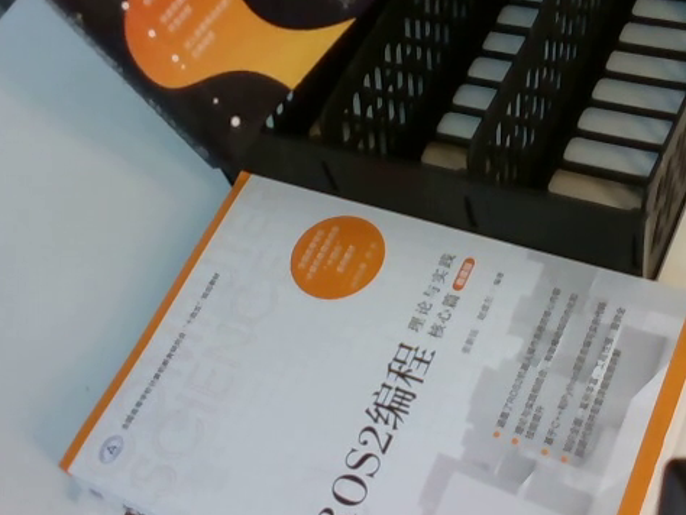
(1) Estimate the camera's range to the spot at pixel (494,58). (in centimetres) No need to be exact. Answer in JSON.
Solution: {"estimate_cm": 58}
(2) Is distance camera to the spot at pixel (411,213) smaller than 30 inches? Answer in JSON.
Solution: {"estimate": true}
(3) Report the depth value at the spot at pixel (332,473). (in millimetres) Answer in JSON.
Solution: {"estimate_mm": 399}
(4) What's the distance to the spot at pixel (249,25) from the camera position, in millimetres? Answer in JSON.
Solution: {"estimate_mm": 447}
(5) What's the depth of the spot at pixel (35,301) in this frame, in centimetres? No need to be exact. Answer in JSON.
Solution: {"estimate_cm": 56}
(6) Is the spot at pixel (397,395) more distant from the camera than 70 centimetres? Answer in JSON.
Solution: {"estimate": false}
